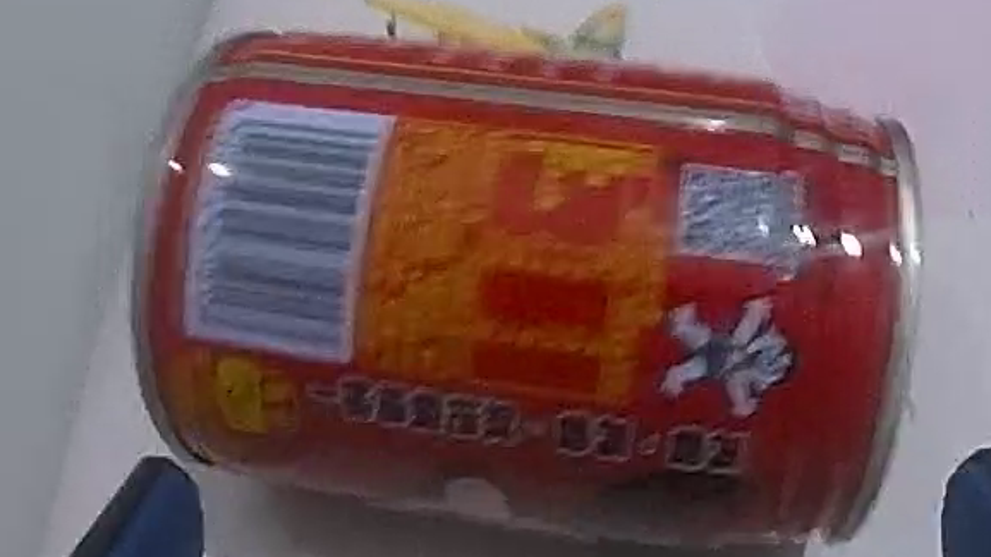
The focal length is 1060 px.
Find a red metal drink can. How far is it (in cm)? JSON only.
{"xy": [574, 296], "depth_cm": 11.4}
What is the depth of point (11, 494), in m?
0.187
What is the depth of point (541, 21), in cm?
23.5
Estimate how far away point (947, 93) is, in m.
0.214
